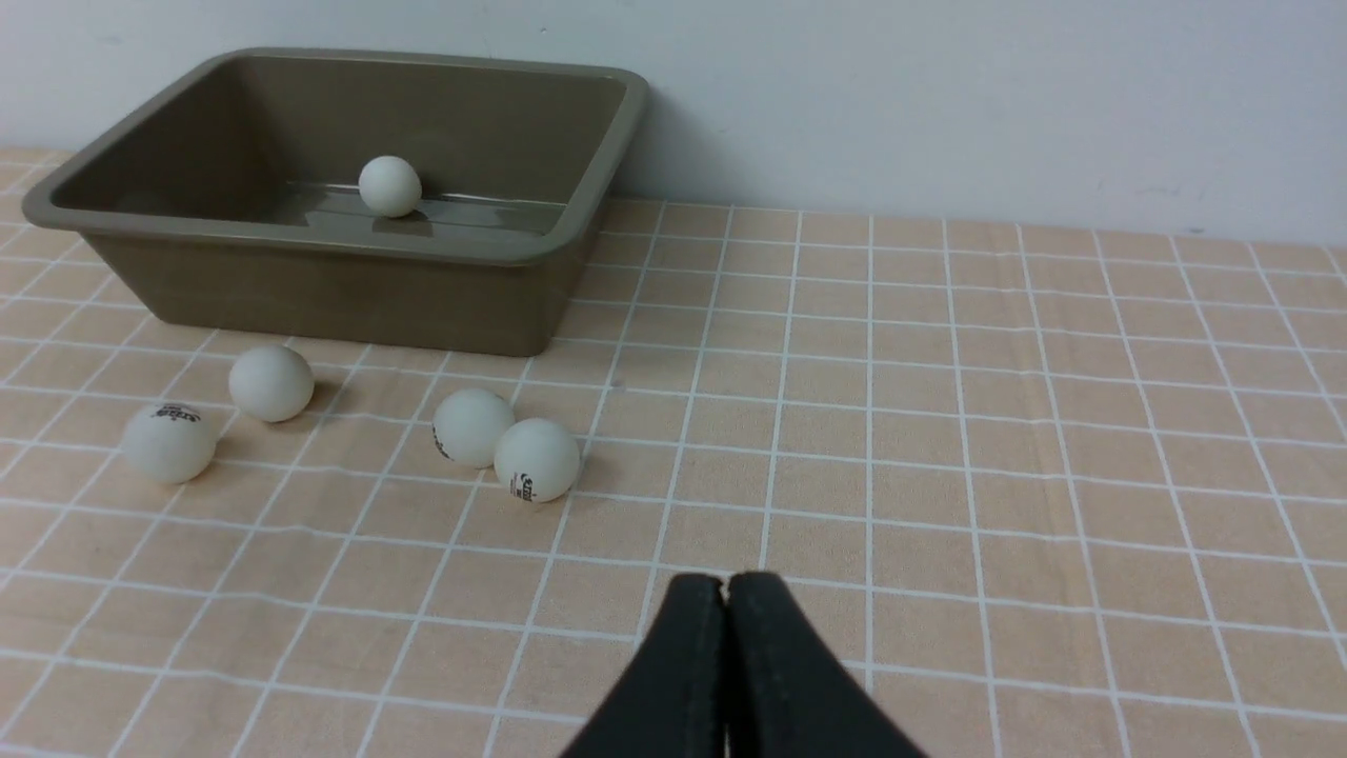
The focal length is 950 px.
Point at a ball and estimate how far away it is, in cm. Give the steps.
Position in the image: (535, 449)
Endpoints: (507, 430), (567, 489)
Size in the image = sqrt((567 - 507)^2 + (489 - 430)^2) = 84 px
Actual size: about 3.9 cm
Depth = focal length * actual size / size in the image = 950 * 3.9 / 84 = 44.1 cm
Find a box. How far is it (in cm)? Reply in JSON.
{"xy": [207, 196], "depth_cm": 61.4}
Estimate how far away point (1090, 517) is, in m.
0.447
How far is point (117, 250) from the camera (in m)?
0.517
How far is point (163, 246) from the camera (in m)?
0.505
